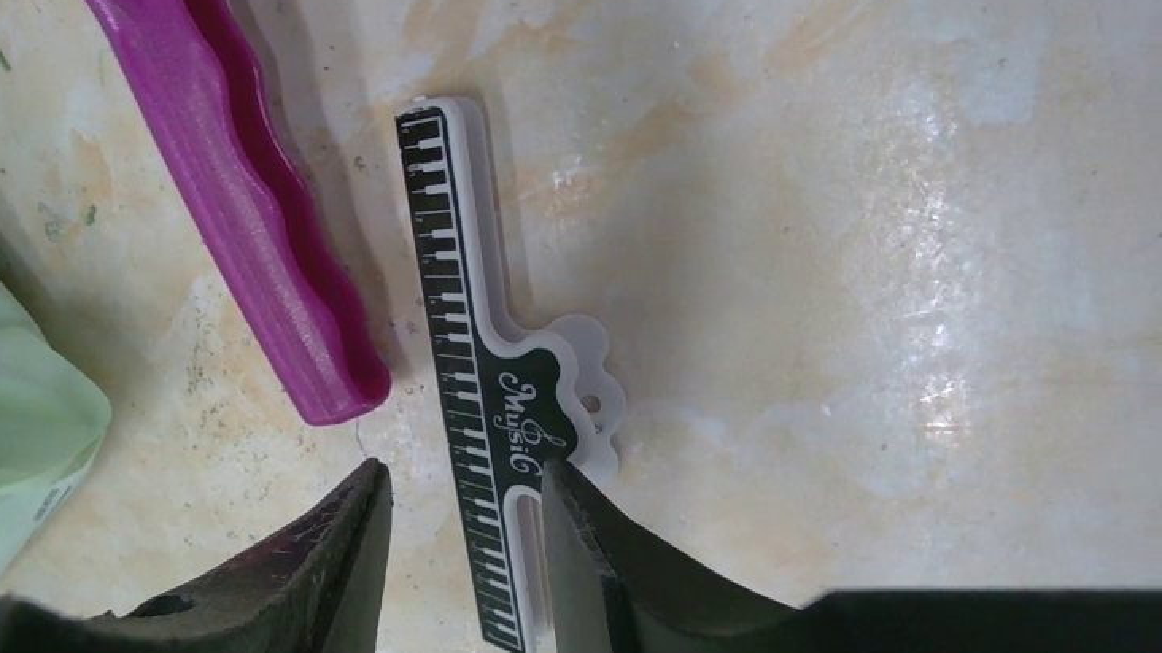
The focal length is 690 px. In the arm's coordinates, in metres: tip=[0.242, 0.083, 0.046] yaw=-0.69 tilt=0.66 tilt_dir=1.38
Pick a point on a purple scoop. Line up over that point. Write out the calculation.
Purple scoop: pixel (177, 38)
Where the gripper would land: (498, 439)
Gap right in the picture ≈ -0.062 m
Gap up in the picture ≈ 0.088 m
Picture right, in the arm's axes = (cos(yaw), sin(yaw)) = (cos(-0.69), sin(-0.69)) = (0.771, -0.637)
Picture up, in the arm's axes = (-sin(yaw), cos(yaw)) = (0.637, 0.771)
Move = gap right · picture right + gap up · picture up = -0.062 · (0.771, -0.637) + 0.088 · (0.637, 0.771) = (0.008, 0.107) m
Goal = tip + move = (0.242, 0.083) + (0.008, 0.107) = (0.250, 0.190) m
Distance to move = √(0.008² + 0.107²) = 0.107 m
Lined up to begin with (within 0.02 m)? 0.107 ≥ 0.02, so no
